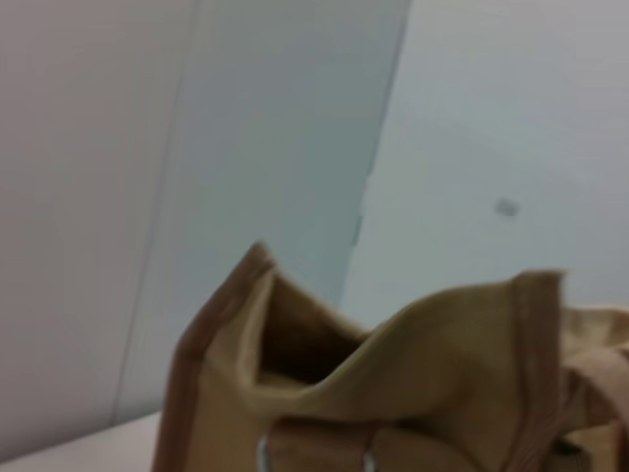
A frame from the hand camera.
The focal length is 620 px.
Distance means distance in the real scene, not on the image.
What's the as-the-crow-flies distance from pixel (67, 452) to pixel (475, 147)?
around 62.9 cm
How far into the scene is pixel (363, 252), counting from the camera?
around 87.9 cm
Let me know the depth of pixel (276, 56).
around 64.1 cm
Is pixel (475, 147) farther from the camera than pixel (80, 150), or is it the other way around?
pixel (475, 147)
